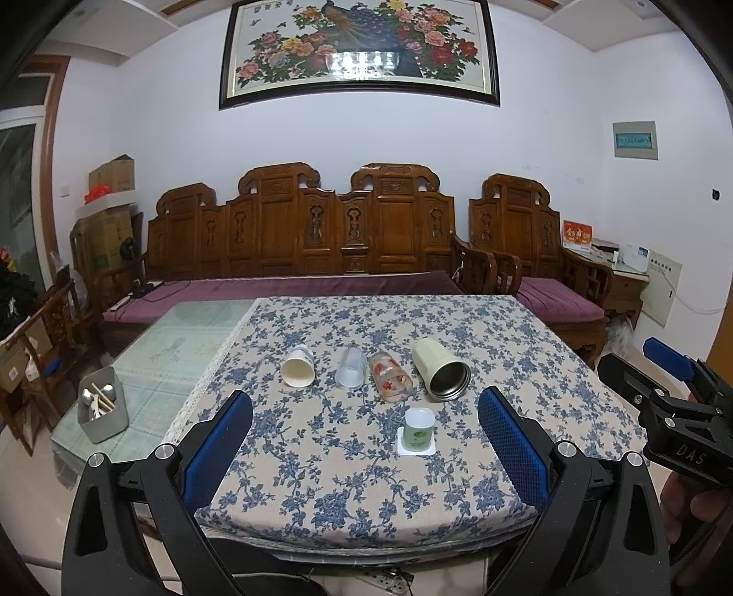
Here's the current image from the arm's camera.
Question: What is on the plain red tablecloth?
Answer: The tablecloth isn't plain red; it is a pale cloth with a blue floral pattern, and several cups and containers are on it.

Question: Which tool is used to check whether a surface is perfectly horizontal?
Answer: A spirit level

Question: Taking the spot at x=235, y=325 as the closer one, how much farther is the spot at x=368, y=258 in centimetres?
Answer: 80 centimetres

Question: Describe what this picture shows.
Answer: A living room with carved wooden seating along the wall and a cloth-covered table holding several cups and containers, with black and blue gripper jaws in the foreground.

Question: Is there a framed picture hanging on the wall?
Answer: Yes, a large framed picture hangs on the wall.

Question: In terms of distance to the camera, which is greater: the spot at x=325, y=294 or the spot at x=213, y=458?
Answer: the spot at x=325, y=294

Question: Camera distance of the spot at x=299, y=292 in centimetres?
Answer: 137 centimetres

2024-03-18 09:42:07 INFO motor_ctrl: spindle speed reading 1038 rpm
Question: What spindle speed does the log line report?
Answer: 1038 rpm

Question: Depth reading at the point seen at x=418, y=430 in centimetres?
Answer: 39 centimetres

